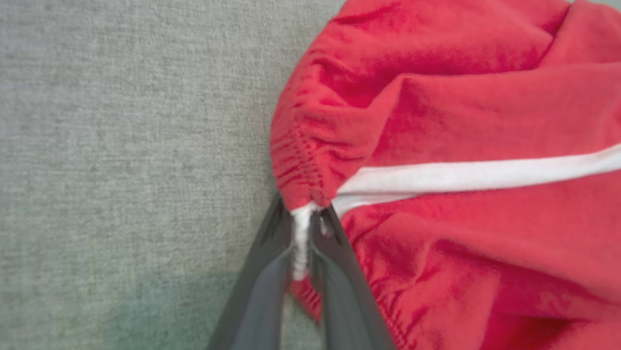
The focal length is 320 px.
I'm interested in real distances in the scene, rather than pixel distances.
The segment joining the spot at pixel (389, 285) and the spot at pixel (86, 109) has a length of ten centimetres.
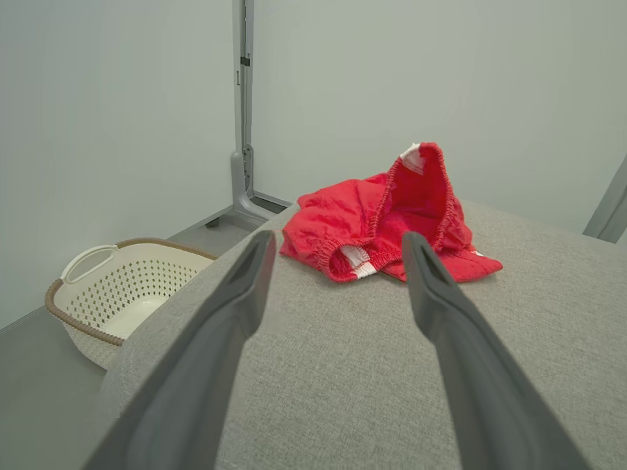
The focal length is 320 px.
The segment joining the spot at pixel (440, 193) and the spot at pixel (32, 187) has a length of sixty-two centimetres.
